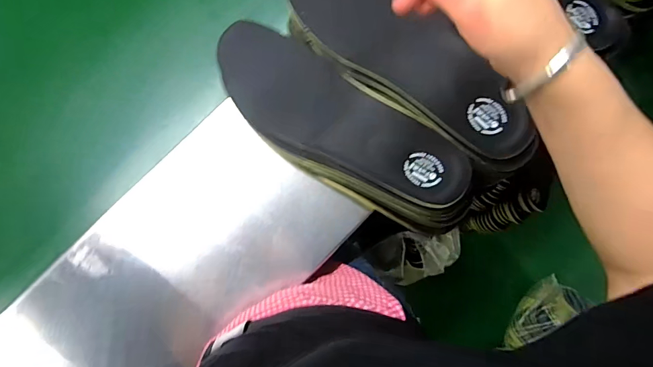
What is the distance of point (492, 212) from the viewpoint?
3.558 feet

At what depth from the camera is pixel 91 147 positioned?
506 millimetres

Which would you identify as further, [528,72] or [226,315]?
[226,315]

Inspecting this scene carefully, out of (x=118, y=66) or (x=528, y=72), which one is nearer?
(x=528, y=72)

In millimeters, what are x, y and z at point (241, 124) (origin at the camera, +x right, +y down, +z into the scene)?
(-109, -77, 508)

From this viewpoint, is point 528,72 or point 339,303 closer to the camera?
point 528,72

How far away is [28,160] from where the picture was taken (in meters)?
0.503

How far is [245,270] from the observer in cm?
50.7

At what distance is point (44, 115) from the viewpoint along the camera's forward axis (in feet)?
1.673

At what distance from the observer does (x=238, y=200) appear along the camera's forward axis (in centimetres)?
50.9

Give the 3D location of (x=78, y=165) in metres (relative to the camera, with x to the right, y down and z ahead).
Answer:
(-0.317, -0.024, 0.504)

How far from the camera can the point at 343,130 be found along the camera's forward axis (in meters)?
0.457

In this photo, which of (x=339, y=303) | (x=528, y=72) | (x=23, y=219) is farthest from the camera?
(x=23, y=219)

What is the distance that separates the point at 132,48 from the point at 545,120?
48.4 cm

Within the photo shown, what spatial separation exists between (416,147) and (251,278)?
26.4 cm

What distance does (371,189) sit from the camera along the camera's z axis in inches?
18.30

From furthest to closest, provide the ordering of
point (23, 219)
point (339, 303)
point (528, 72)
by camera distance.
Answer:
point (23, 219), point (339, 303), point (528, 72)

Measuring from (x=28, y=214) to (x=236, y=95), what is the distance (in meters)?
0.307

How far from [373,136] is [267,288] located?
0.238m

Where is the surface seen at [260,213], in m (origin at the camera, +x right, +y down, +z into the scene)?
(-0.085, 0.039, 0.509)

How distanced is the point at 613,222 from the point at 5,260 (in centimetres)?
63.2

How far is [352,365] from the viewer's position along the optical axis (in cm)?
22.9

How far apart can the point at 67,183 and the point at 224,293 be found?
243 millimetres
